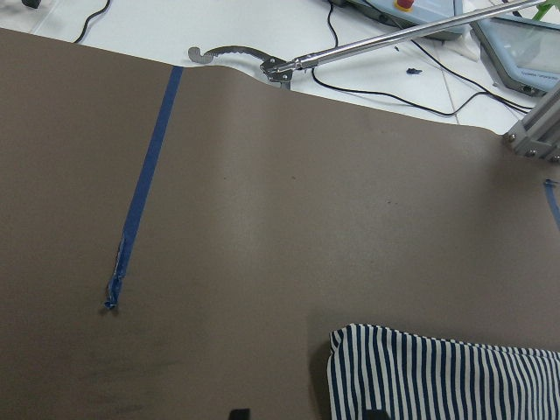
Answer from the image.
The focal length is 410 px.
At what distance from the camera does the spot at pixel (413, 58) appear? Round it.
72 cm
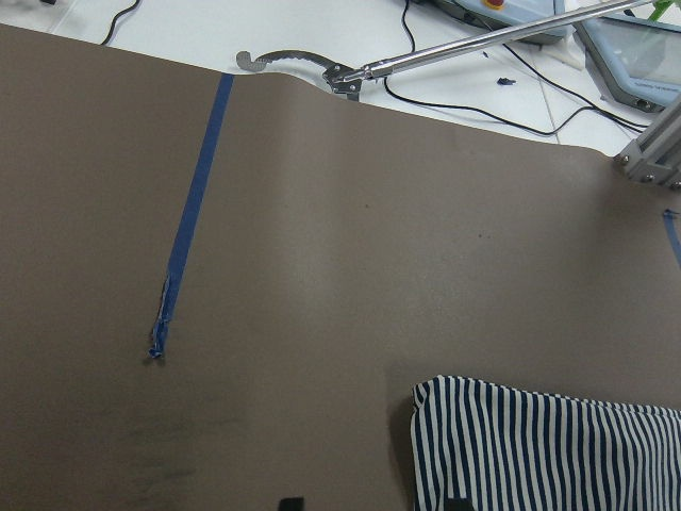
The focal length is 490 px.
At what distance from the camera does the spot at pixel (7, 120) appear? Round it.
33 cm
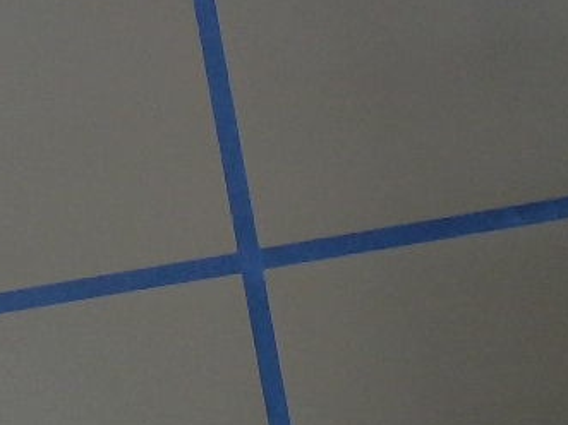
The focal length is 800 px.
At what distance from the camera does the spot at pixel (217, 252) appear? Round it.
34 cm
